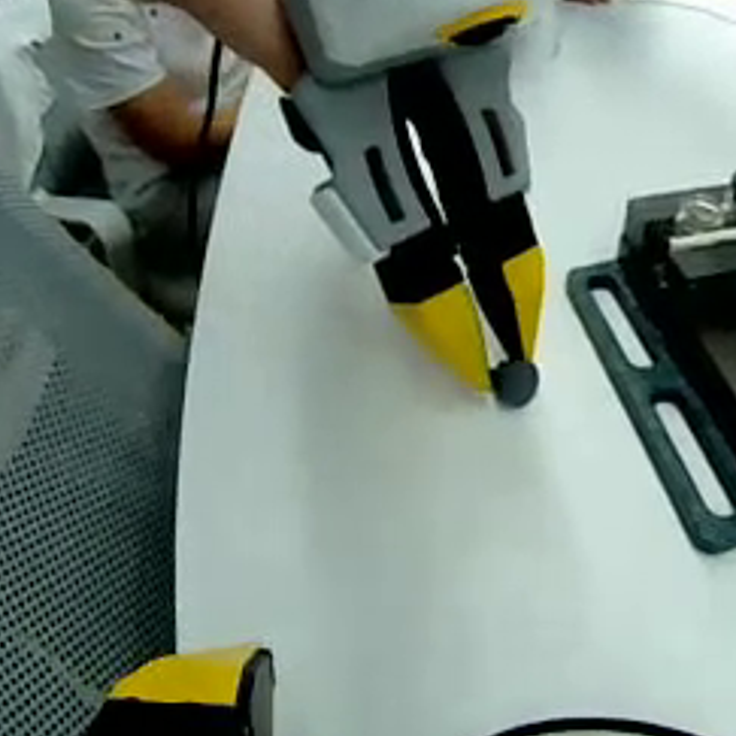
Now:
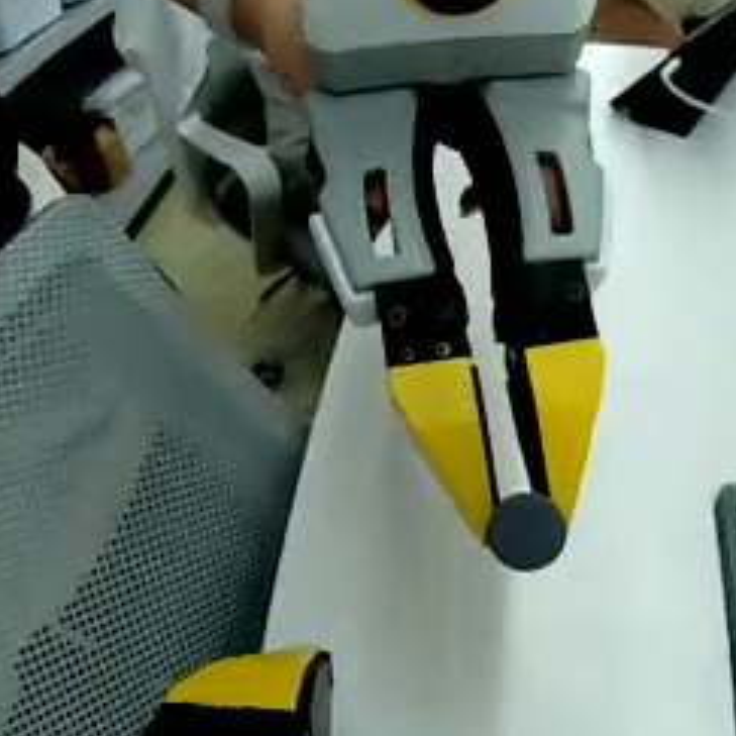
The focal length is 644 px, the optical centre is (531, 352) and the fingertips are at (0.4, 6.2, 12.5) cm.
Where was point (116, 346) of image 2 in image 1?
[13, 273]
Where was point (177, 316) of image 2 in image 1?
[63, 245]
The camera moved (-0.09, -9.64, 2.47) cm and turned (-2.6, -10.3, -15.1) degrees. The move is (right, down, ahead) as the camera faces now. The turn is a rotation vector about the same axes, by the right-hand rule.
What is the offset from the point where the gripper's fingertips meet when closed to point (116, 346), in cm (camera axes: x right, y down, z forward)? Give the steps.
Same point in image 1: (13, 273)
Lens distortion: too large to triangulate
Depth by eye ≈ 21.9 cm
Right of the camera ≈ -16.6 cm
Down from the camera ≈ -0.2 cm
Offset = (right, down, depth) - fingertips = (-16.6, -0.2, 21.9) - (0.4, 6.2, 12.5) = (-17.0, -6.4, 9.4) cm
Is that point where the fingertips would close? no
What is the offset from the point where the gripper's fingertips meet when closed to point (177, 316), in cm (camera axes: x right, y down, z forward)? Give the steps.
Same point in image 1: (63, 245)
Lens distortion: too large to triangulate
Depth by eye ≈ 24.1 cm
Right of the camera ≈ -14.9 cm
Down from the camera ≈ -1.5 cm
Offset = (right, down, depth) - fingertips = (-14.9, -1.5, 24.1) - (0.4, 6.2, 12.5) = (-15.3, -7.7, 11.6) cm
Is that point where the fingertips would close? no
